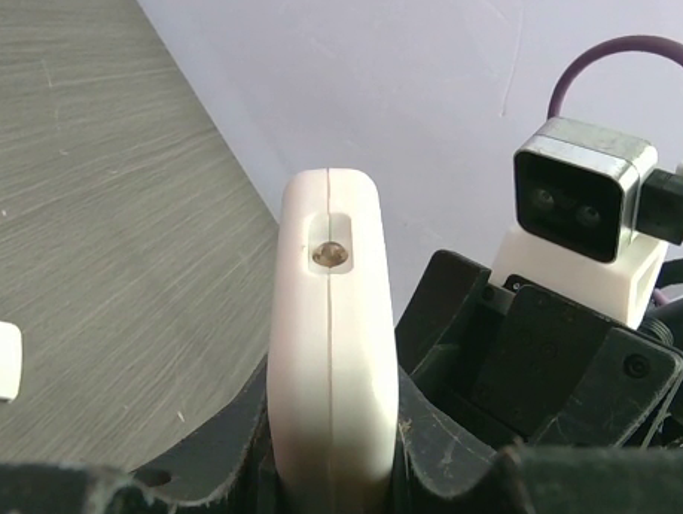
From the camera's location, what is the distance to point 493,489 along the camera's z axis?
3.7 centimetres

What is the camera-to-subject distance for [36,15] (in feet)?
1.75

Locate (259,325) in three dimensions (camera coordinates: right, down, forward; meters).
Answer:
(-0.086, 0.073, 0.617)

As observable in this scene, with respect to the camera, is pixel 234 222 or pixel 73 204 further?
pixel 234 222

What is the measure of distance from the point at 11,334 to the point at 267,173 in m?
0.47

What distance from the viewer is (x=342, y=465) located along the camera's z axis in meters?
0.08

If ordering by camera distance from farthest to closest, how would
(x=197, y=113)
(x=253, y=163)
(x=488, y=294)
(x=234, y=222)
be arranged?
(x=253, y=163)
(x=197, y=113)
(x=234, y=222)
(x=488, y=294)

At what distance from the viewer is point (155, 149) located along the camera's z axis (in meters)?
0.60

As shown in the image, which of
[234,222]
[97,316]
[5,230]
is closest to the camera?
[5,230]

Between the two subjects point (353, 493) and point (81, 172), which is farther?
point (81, 172)

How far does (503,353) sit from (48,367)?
29.7 centimetres

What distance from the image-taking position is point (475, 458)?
0.274ft

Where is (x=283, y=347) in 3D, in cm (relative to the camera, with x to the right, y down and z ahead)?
(-0.8, 1.3, 8.1)

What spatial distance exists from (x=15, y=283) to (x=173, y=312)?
5.72 inches

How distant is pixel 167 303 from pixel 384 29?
424 millimetres

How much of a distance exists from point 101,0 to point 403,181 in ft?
1.32

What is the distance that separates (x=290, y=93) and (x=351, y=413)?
71.8 centimetres

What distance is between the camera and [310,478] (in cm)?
8.1

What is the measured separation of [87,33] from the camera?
23.32 inches

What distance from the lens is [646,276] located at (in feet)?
0.71

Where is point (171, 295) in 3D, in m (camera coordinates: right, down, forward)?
(-0.149, 0.034, 0.515)

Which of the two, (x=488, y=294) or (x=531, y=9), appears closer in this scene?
(x=488, y=294)

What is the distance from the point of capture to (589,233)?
8.20 inches
